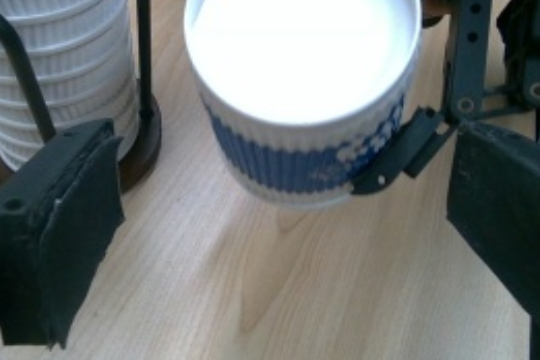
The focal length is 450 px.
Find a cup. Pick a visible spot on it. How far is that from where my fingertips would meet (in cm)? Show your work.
Where the fingertips would meet: at (274, 150), depth ≈ 11.4 cm
Cup: at (305, 9), depth ≈ 11.7 cm
Forward = object depth - fingertip depth = 11.7 - 11.4 = 0.3 cm
Right of the fingertips ≈ 0.8 cm
Down from the fingertips ≈ -3.6 cm
Straight-line distance = sqrt(forward^2 + right^2 + down^2) = sqrt(0.3^2 + 0.8^2 + (-3.6)^2) = 3.7 cm
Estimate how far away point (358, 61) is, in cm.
11.1
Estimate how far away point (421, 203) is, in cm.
26.4
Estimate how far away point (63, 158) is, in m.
0.079
